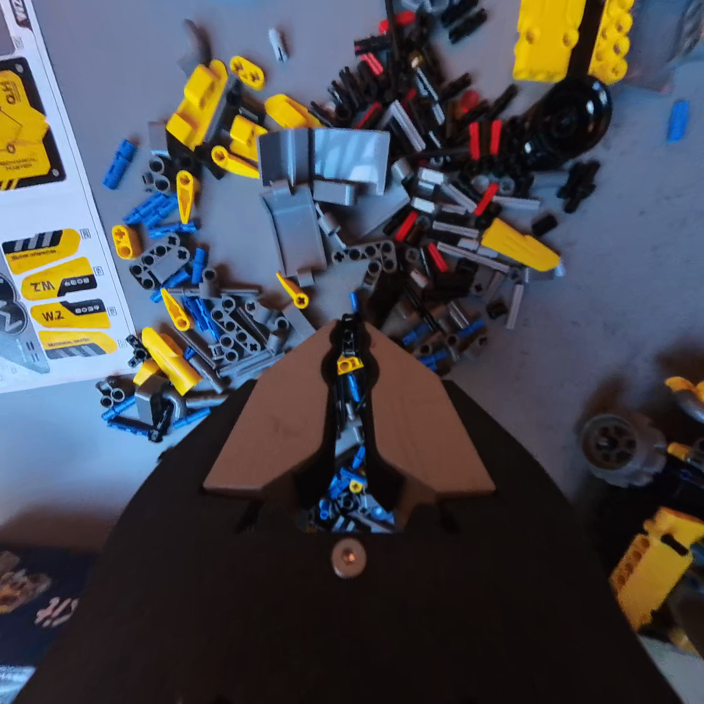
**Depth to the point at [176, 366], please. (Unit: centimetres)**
Depth: 15.6 centimetres.

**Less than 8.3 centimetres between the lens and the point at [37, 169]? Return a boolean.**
false

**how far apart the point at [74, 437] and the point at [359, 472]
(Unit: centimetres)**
About 16.9 centimetres apart.

